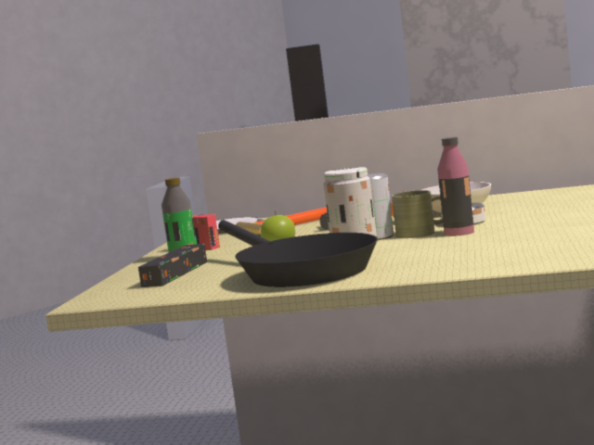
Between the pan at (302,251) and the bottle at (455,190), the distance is 0.31 m.
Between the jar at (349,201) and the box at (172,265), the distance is 0.34 m.
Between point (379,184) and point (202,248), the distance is 0.36 m.
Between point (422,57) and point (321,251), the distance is 1.42 m.
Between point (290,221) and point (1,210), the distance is 3.51 m.
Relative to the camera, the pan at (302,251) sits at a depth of 1.64 m.
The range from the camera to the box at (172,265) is 1.63 m.
